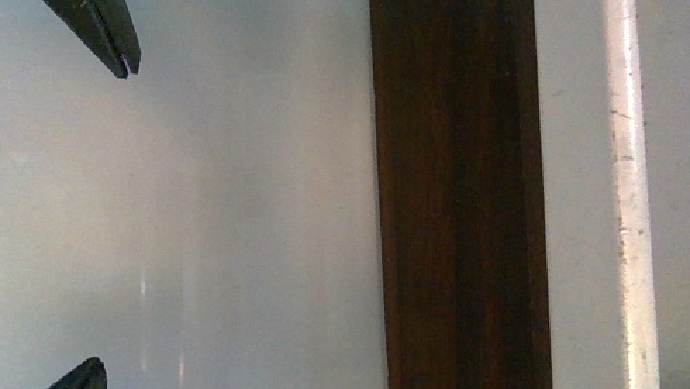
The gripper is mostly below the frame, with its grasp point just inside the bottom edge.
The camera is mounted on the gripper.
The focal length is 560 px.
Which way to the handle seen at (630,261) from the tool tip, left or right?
right
